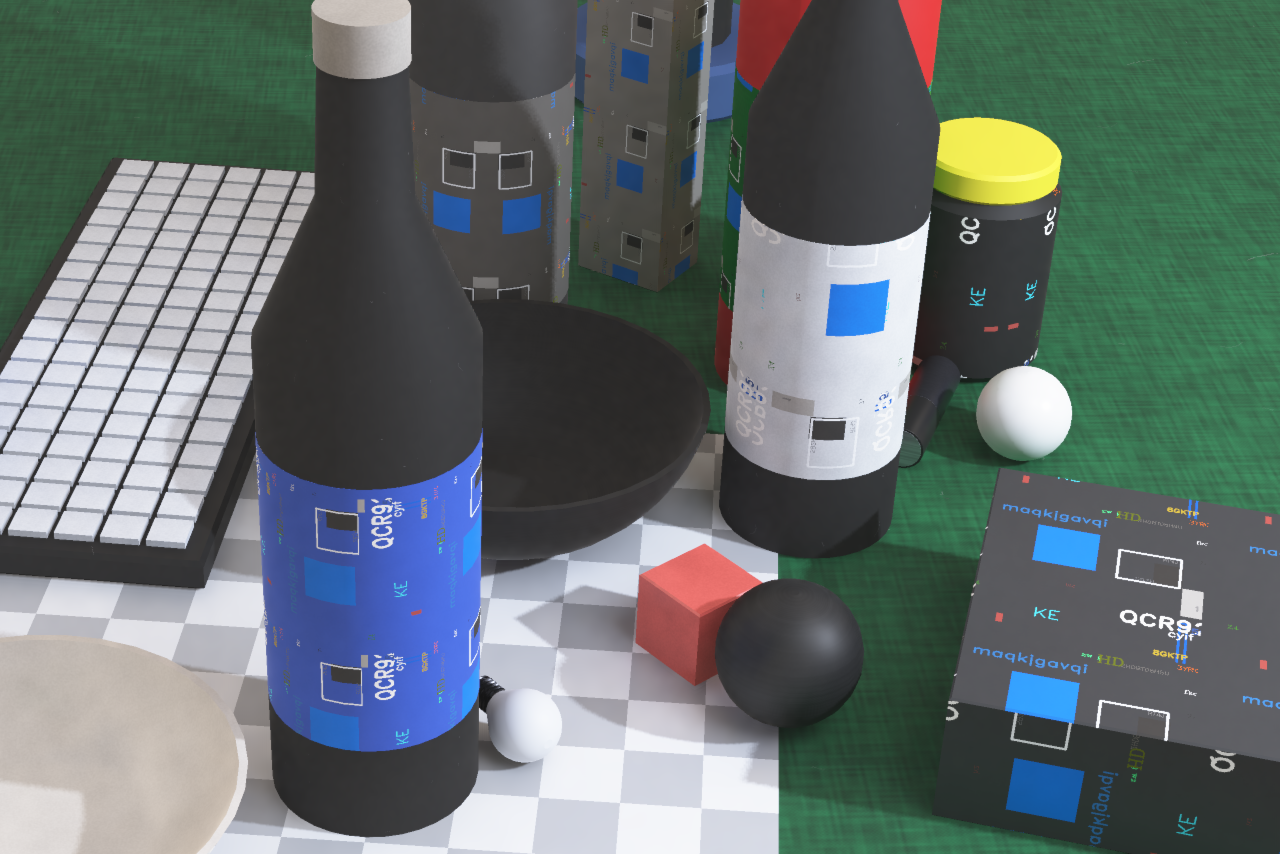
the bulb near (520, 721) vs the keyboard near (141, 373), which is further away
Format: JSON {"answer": "keyboard"}
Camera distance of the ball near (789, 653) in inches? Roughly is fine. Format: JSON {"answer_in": 34}
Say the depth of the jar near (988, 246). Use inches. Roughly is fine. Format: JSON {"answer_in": 43}
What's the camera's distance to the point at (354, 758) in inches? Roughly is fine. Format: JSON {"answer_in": 33}
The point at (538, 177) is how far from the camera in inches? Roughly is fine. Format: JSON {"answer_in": 41}
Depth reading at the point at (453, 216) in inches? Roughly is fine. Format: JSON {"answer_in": 42}
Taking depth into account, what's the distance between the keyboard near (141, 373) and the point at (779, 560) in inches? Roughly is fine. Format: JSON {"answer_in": 12}
